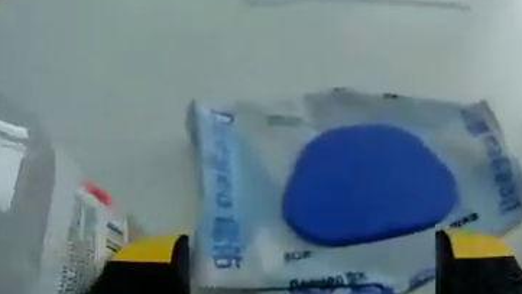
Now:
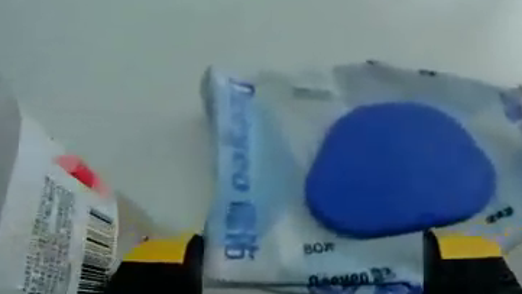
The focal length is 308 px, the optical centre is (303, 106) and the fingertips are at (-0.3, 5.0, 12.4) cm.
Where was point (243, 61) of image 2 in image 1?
[221, 91]
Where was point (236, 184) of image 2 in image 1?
[220, 202]
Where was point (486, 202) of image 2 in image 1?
[449, 209]
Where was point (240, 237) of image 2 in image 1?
[226, 249]
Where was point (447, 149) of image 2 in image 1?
[410, 165]
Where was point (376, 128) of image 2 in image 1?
[344, 149]
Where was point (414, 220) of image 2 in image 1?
[381, 229]
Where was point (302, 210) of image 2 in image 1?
[280, 223]
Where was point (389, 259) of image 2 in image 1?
[361, 264]
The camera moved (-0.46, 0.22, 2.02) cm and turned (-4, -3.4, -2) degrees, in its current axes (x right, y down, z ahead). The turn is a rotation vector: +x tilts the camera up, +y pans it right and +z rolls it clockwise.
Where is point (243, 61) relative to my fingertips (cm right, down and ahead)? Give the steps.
In image 1: (221, 91)
Lens distortion: small
Corrected for the turn = (221, 91) rotated by (4, 3.4, 2) degrees = (241, 67)
Disparity in y = 67 − 61 = 6 px, too small to triangulate
Depth ≈ 20.1 cm
Right of the camera = (x − centre x) × depth ÷ focal length = (243 − 303) × 20.1 ÷ 308 = -3.9 cm
Down from the camera = (y − centre y) × depth ÷ focal length = (61 − 106) × 20.1 ÷ 308 = -2.9 cm
Offset = (right, down, depth) − fingertips = (-3.9, -2.9, 20.1) − (-0.3, 5.0, 12.4) = (-3.6, -7.9, 7.7) cm
Between the fingers? no
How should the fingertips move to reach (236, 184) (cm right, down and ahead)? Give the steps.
In image 1: (220, 202)
Lens distortion: small
Corrected for the turn = (220, 202) rotated by (4, 3.4, 2) degrees = (238, 175)
Disparity in y = 175 − 184 = -9 px, too small to triangulate
Depth ≈ 13.3 cm
Right of the camera ≈ -3.0 cm
Down from the camera ≈ 3.5 cm
Offset = (right, down, depth) − fingertips = (-3.0, 3.5, 13.3) − (-0.3, 5.0, 12.4) = (-2.7, -1.5, 0.9) cm
Between the fingers? maybe
